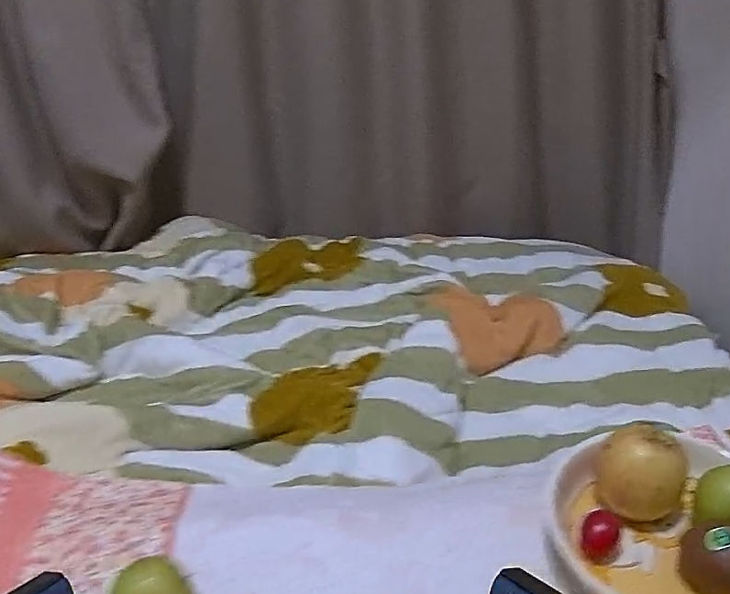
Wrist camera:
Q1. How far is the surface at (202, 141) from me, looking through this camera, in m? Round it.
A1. Roughly 1.44 metres.

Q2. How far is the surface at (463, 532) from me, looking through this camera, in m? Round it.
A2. Roughly 0.45 metres.

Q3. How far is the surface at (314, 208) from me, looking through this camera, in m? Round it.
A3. Roughly 1.58 metres.

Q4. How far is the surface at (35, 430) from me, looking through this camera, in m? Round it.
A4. Roughly 0.80 metres.

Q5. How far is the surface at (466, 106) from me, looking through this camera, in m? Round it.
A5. Roughly 1.49 metres.

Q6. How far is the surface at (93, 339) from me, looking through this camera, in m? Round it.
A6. Roughly 1.01 metres.

